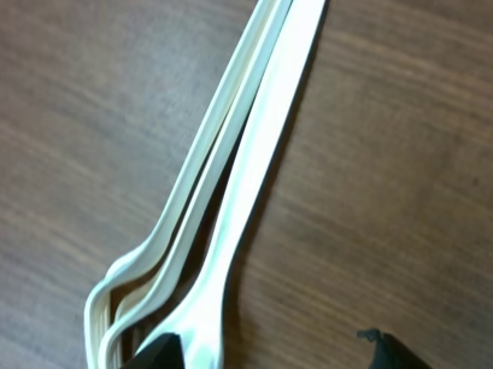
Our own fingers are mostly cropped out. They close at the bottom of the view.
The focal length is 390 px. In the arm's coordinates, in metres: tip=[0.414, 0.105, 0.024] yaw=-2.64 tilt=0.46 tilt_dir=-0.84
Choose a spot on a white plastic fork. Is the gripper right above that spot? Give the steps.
White plastic fork: at (195, 320)
Spot straight below the gripper: (288, 316)
Error right in the image ≈ -0.030 m
Error up in the image ≈ -0.002 m
Image right, in the arm's axes = (cos(yaw), sin(yaw)) = (cos(-2.64), sin(-2.64)) = (-0.877, -0.481)
Image up, in the arm's axes = (-sin(yaw), cos(yaw)) = (0.481, -0.877)
Move = error right × image right + error up × image up = -0.030 × (-0.877, -0.481) + (-0.002) × (0.481, -0.877) = (0.025, 0.016) m
Target = tip + move = (0.414, 0.105) + (0.025, 0.016) = (0.439, 0.121) m
Length of the move = √(0.025² + 0.016²) = 0.030 m
Lined up (within 0.02 m)? 0.030 ≥ 0.02, so no
